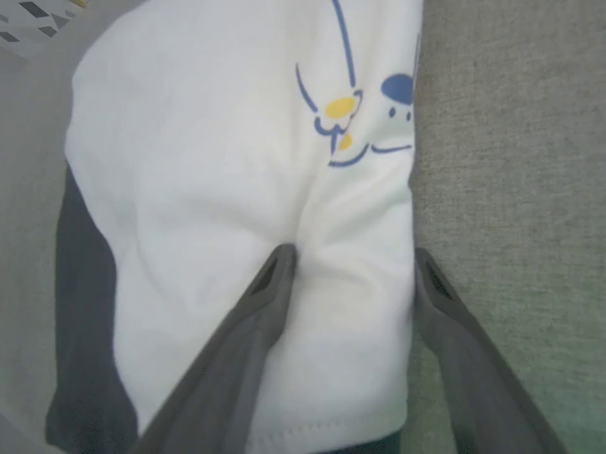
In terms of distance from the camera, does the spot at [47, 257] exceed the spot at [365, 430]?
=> Yes
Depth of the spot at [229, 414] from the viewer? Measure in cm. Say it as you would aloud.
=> Six centimetres
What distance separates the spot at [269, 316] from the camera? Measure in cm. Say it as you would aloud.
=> Eight centimetres
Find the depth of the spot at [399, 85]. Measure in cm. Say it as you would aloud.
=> Ten centimetres
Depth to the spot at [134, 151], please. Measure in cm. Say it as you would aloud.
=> Fifteen centimetres
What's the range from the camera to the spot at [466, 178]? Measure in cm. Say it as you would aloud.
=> Nine centimetres
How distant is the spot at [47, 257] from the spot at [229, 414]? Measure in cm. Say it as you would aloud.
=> Twenty-five centimetres
